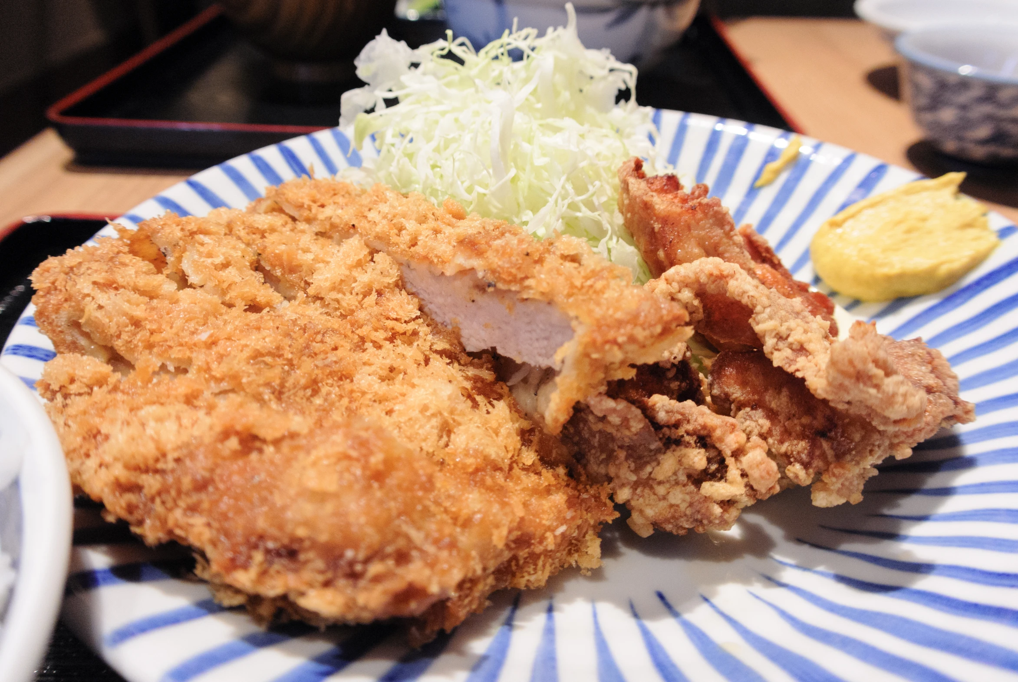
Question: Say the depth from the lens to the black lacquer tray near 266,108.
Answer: 33.3 centimeters

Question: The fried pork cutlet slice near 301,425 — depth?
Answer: 13.9 centimeters

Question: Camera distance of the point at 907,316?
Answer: 22.2 centimeters

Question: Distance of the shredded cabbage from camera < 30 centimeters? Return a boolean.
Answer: true

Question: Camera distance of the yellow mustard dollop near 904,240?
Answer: 22.9 centimeters

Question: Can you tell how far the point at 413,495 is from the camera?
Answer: 13.5 centimeters

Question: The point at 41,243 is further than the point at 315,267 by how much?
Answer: 5.7 centimeters

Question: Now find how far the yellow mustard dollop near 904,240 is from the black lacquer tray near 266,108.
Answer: 26.2 centimeters

